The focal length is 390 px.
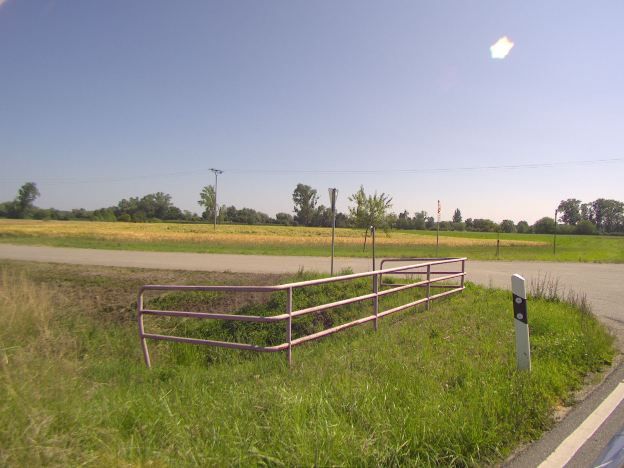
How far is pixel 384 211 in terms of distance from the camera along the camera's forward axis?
85.3 feet

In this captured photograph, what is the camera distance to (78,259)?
58.1 ft

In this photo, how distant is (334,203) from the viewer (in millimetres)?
11808

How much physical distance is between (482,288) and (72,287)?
13.4 meters

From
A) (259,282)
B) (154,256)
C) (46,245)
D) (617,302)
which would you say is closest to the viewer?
(617,302)

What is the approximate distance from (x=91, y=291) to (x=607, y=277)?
682 inches

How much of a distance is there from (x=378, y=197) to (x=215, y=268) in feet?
43.5

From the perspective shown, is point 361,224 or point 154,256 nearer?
point 154,256

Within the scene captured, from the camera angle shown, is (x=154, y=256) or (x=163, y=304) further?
(x=154, y=256)

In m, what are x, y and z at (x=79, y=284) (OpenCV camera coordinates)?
(-8.20, 1.71, 14.10)

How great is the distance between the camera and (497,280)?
1160cm

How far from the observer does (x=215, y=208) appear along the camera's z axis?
68307 millimetres

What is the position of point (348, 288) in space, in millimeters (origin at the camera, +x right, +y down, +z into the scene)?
(1074, 1535, 11247)

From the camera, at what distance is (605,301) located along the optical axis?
324 inches

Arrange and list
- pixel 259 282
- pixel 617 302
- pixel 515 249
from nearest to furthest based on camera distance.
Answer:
pixel 617 302 → pixel 259 282 → pixel 515 249

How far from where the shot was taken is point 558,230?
33.2m

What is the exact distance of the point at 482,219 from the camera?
2776 centimetres

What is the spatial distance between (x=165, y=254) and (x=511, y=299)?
1653cm

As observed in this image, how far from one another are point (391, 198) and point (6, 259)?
21.1 m

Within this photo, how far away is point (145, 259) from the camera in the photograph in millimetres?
17643

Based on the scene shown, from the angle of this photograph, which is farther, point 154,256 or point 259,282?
point 154,256

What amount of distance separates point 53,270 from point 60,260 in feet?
6.59

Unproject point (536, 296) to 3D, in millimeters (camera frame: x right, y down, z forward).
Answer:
(4950, 1315, 8312)
